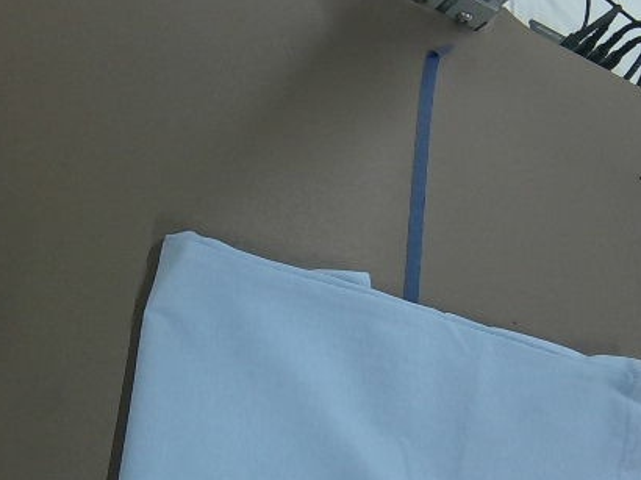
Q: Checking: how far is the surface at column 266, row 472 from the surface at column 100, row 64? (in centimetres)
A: 20.9 centimetres.
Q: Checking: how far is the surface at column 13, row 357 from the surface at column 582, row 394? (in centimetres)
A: 32.3 centimetres.
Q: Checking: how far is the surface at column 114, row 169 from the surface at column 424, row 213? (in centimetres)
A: 17.8 centimetres.
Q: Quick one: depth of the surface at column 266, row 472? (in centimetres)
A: 32.5 centimetres.
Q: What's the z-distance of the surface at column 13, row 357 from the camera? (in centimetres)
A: 28.6 centimetres.
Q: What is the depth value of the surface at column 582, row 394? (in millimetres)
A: 440 millimetres.
